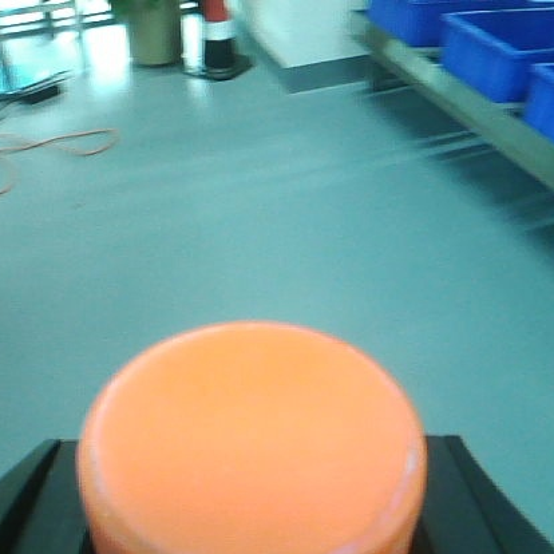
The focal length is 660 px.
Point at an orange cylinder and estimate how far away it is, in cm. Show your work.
Location: (249, 440)
Edge pixels: (79, 481), (426, 481)
Apparent size = 426 - 79 = 347 px
Actual size ≈ 4.9 cm
Depth = focal length × actual size / apparent size = 660 × 4.9 / 347 = 9.3 cm
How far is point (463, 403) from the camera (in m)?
1.475
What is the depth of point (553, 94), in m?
1.632
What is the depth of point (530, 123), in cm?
173.0
